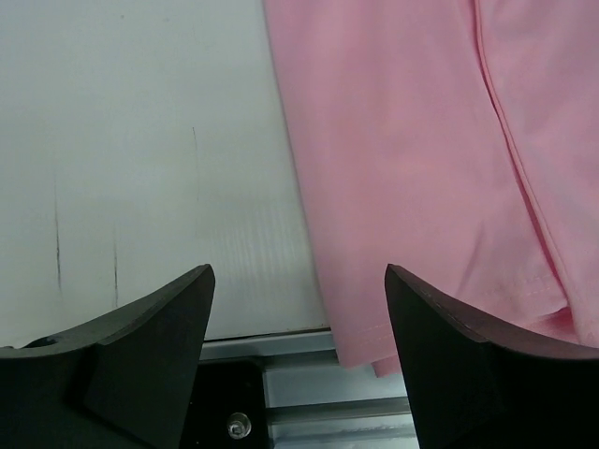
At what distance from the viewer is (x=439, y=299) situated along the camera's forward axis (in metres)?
0.10

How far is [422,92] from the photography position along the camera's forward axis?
0.705 ft

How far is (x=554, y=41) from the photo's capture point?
214 millimetres

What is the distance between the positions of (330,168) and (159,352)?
0.15 metres

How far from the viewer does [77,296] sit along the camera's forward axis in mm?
230

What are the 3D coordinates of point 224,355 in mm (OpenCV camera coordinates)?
(-46, 75, 220)

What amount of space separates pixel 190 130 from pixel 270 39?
0.08 meters

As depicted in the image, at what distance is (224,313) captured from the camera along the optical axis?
0.711 feet

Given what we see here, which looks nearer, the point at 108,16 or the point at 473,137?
the point at 473,137

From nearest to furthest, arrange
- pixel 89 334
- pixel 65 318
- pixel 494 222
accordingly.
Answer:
1. pixel 89 334
2. pixel 494 222
3. pixel 65 318

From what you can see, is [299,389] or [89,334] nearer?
[89,334]

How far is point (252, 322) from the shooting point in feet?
0.70

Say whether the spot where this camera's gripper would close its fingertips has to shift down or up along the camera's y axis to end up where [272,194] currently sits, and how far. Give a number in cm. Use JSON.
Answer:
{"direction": "up", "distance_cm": 3.9}

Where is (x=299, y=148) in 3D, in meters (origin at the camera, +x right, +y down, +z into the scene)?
(-0.001, -0.049, 0.220)

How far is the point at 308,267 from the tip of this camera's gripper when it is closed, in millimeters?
68

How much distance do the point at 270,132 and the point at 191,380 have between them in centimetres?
15.3

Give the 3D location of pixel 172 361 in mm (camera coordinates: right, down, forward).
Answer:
(-37, 37, 104)

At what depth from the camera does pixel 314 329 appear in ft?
0.68

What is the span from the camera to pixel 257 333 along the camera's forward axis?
0.21 meters

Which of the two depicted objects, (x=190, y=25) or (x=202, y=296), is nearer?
(x=202, y=296)

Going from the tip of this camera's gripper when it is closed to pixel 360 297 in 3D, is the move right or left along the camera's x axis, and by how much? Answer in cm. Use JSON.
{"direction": "right", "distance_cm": 3.5}

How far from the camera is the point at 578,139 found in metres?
0.20

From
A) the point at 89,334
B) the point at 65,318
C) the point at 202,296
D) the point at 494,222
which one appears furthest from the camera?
the point at 65,318

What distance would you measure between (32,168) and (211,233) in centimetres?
13.9

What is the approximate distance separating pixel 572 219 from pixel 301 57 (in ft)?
0.59

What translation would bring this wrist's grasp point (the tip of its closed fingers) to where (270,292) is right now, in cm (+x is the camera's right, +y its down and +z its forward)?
(-1.7, 1.9, 6.7)

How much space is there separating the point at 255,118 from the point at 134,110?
0.275ft
